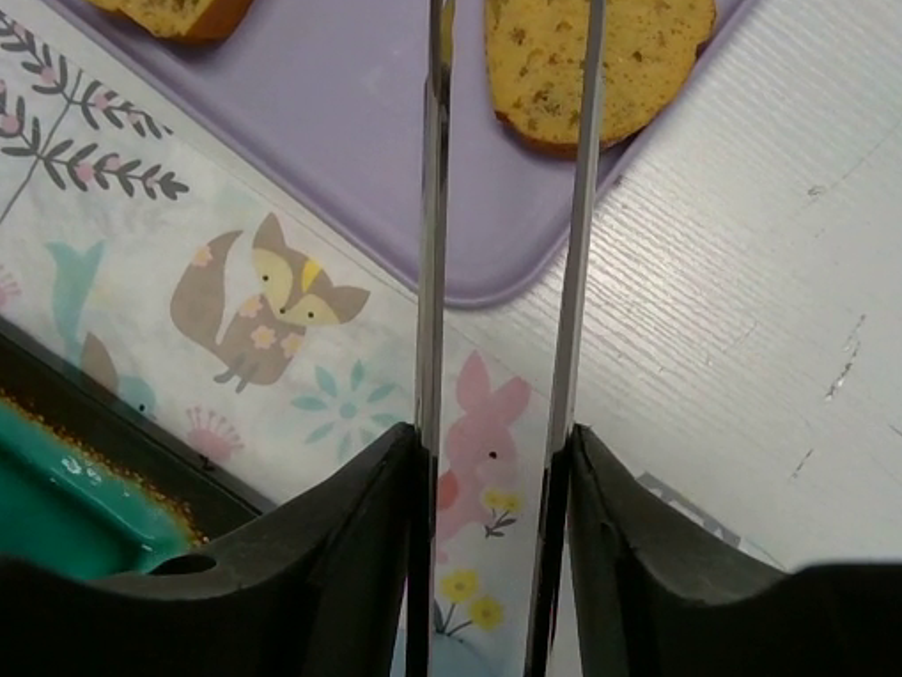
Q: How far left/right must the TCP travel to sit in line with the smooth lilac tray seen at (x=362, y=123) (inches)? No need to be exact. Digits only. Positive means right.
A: -2
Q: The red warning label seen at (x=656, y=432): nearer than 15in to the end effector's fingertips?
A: not in view
